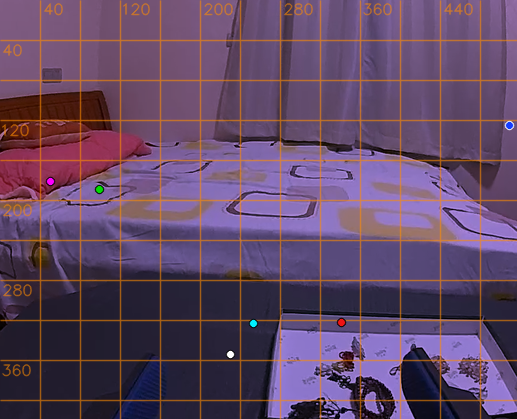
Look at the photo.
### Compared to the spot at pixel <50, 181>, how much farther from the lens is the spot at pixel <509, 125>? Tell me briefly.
Estimated 693 millimeters.

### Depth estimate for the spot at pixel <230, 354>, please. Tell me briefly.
The spot at pixel <230, 354> sits about 465 millimeters away.

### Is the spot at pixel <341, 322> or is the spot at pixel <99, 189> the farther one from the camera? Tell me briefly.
The spot at pixel <99, 189> is the more distant one.

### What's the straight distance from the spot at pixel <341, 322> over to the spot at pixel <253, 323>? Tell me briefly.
About 139 millimeters apart.

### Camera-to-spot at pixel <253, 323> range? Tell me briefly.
546 millimeters, roughly.

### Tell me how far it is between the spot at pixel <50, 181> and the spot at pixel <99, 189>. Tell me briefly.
Straight line: 213 millimeters.

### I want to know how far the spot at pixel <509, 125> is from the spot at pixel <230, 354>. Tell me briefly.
I'd say 2191 millimeters.

